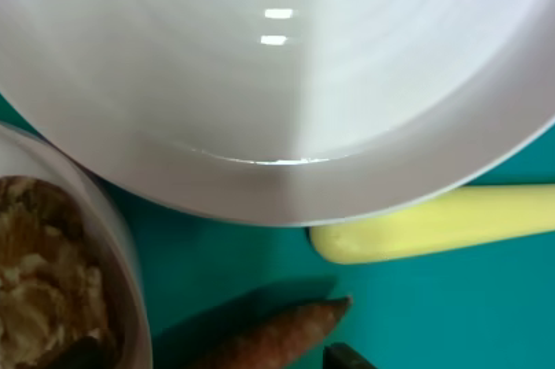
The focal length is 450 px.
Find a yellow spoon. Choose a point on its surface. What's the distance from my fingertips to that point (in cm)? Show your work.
Where the fingertips would meet: at (209, 360), depth ≈ 9.5 cm
Yellow spoon: at (480, 214), depth ≈ 13.0 cm
Ahead = object depth - fingertip depth = 13.0 - 9.5 = 3.5 cm
Right of the fingertips ≈ 7.9 cm
Down from the fingertips ≈ -3.0 cm
Straight-line distance = sqrt(ahead^2 + right^2 + down^2) = sqrt(3.5^2 + 7.9^2 + (-3.0)^2) = 9.1 cm
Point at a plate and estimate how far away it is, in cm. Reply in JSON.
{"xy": [285, 89], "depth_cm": 12.9}
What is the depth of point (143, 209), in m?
0.141
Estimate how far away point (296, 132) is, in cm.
13.1
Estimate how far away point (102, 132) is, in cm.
12.2
